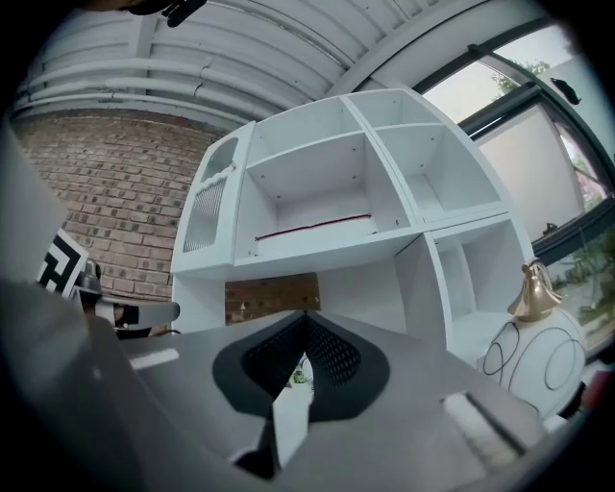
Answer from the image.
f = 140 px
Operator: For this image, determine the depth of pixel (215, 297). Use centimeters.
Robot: Close to 53.8 cm.
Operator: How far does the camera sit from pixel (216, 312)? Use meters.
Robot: I'd estimate 0.522 m.
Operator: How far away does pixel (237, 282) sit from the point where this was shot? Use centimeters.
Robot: I'd say 73.5 cm.
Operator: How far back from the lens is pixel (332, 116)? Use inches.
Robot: Roughly 21.2 in.
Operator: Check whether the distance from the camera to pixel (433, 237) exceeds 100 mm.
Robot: Yes.
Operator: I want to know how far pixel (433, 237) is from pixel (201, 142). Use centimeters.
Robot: 144.7 cm or so.
